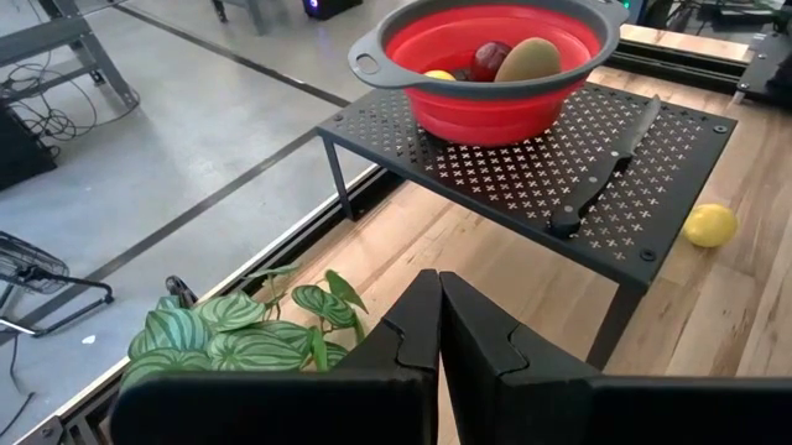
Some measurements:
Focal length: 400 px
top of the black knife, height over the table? 0.147 m
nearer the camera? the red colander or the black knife The black knife
